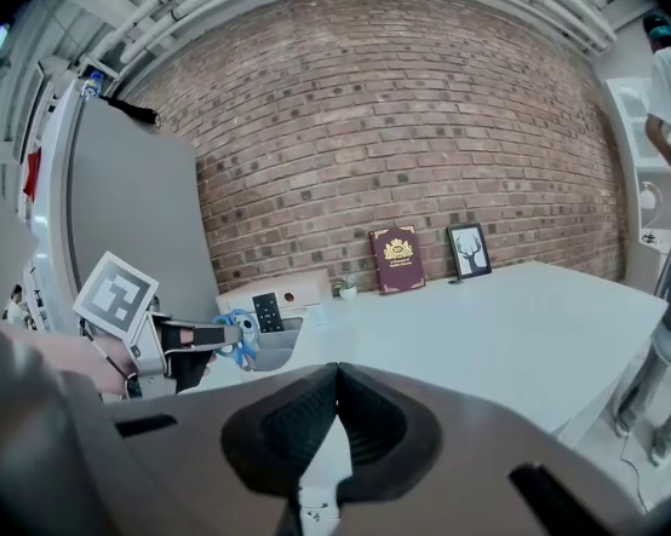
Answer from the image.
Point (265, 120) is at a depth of 624 mm.
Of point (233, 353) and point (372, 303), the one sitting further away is point (372, 303).
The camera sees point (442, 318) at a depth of 394 mm.
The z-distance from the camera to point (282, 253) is 717 mm.
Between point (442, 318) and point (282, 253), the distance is 598 mm.
